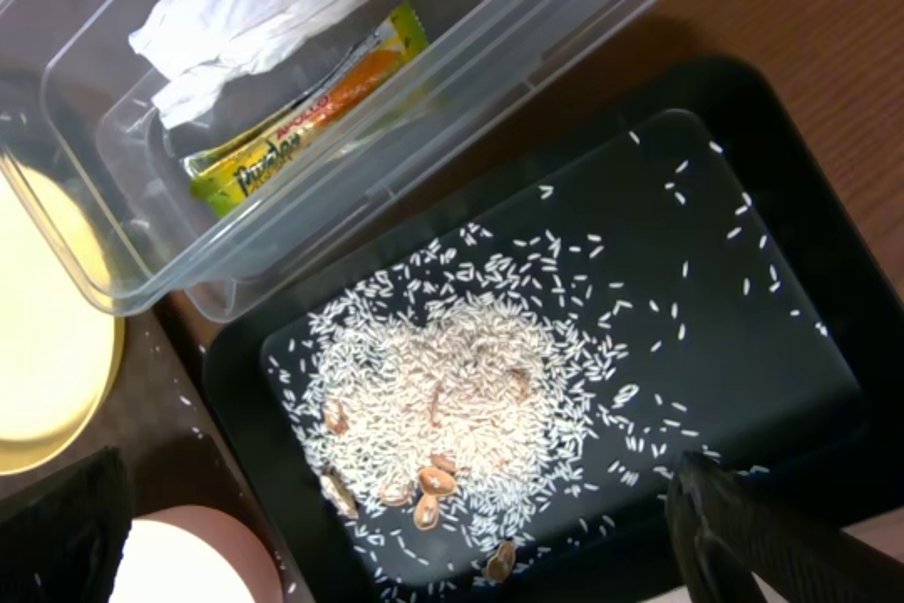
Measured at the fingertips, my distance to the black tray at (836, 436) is 23.8cm.
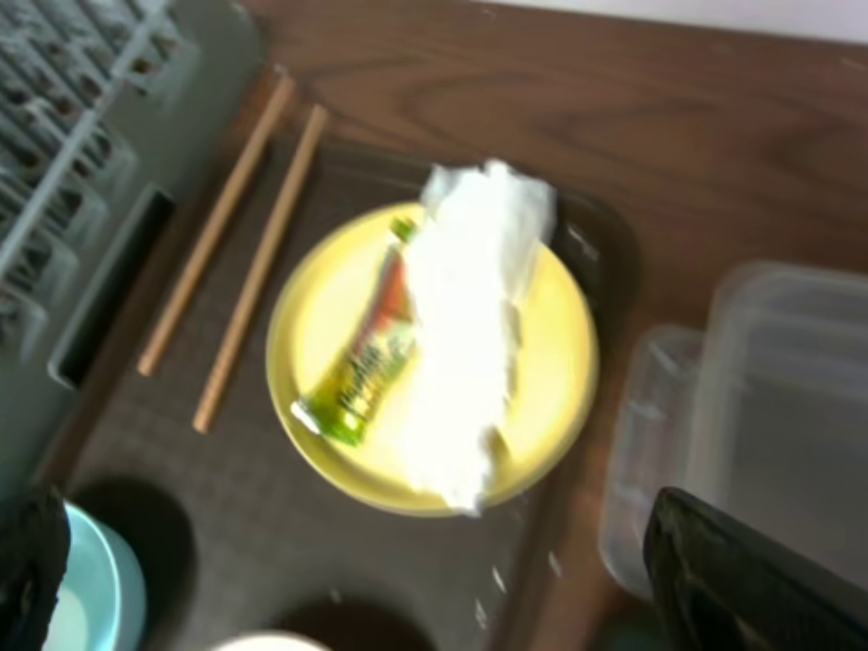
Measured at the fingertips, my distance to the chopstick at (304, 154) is 35.8cm.
